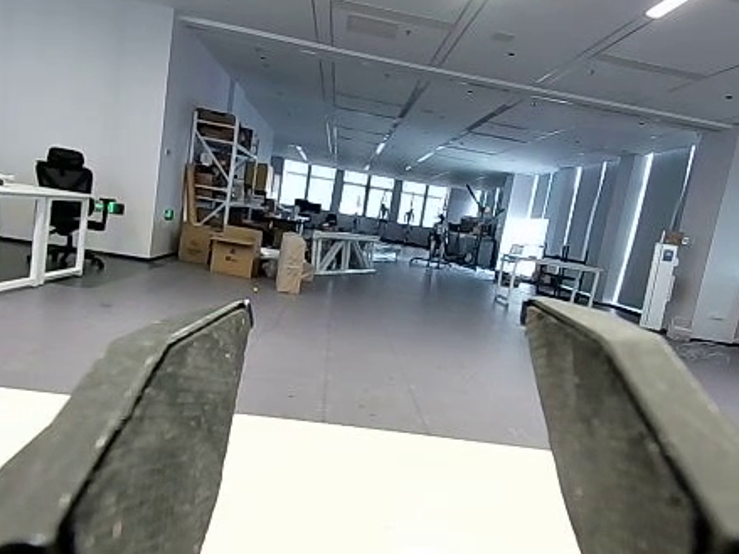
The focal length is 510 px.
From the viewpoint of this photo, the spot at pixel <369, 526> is 35 cm away.
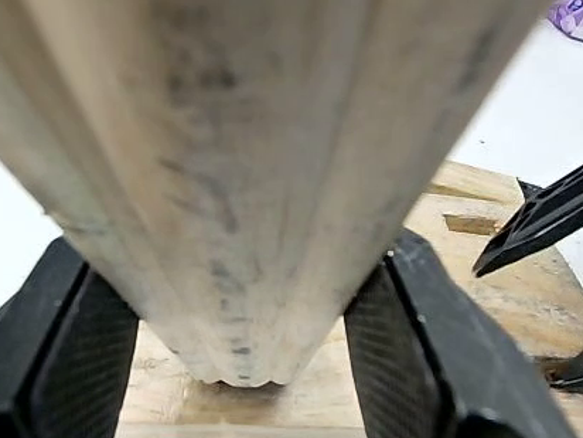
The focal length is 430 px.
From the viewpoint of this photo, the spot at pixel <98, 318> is 7 cm away.
